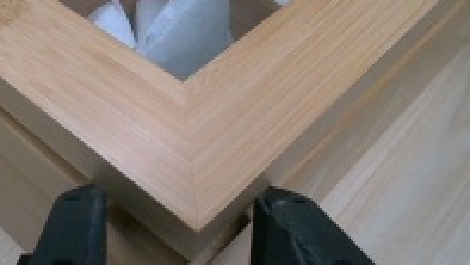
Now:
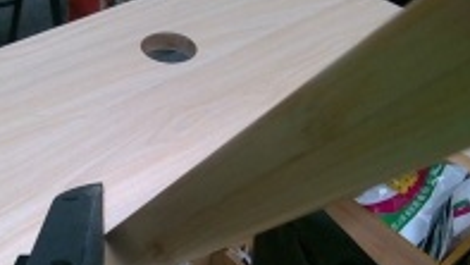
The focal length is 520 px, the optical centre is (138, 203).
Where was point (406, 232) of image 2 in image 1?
out of view
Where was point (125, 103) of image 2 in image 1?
out of view
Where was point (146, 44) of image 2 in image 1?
out of view
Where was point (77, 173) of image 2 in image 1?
out of view
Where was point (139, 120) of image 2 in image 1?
out of view
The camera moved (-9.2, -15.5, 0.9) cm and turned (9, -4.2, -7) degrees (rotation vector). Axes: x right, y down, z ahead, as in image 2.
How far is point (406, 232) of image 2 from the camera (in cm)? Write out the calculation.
In image 1: out of view, so can't triangulate
Depth by eye: about 25.6 cm
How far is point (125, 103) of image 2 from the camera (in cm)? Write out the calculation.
In image 1: out of view, so can't triangulate
Depth by eye: about 40.5 cm
